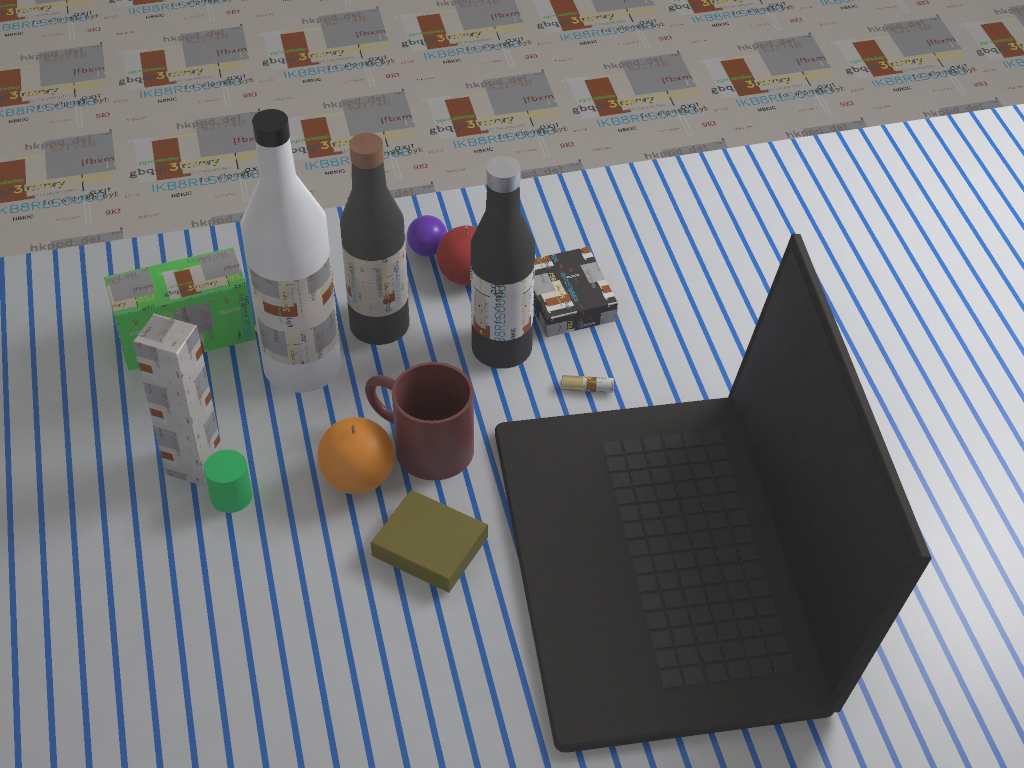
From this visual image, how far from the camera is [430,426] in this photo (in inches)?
54.14

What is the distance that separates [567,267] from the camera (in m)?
1.581

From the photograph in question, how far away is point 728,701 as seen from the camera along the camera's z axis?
1.269 meters

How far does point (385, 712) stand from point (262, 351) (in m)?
0.391

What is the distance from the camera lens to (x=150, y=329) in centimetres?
130.9

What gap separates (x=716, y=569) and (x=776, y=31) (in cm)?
191.0

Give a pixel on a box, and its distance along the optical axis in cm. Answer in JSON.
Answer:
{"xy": [571, 293], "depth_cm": 155.6}

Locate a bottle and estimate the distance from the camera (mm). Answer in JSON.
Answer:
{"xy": [502, 272], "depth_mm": 1428}

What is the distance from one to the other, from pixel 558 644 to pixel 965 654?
1.128 feet

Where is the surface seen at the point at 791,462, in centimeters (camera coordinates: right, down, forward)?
(24.0, 6.7, 134.0)

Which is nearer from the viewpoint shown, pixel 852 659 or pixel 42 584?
pixel 852 659

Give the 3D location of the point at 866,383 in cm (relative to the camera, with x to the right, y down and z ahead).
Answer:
(34.5, 0.0, 151.8)

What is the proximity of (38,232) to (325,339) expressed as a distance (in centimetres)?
133.8

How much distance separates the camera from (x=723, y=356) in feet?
5.051

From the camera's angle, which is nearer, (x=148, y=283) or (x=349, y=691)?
(x=349, y=691)

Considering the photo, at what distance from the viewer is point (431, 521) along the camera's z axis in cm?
137.5

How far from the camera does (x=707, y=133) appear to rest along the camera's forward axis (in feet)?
9.266

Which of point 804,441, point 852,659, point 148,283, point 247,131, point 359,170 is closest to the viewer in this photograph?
point 852,659

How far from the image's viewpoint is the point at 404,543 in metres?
1.359
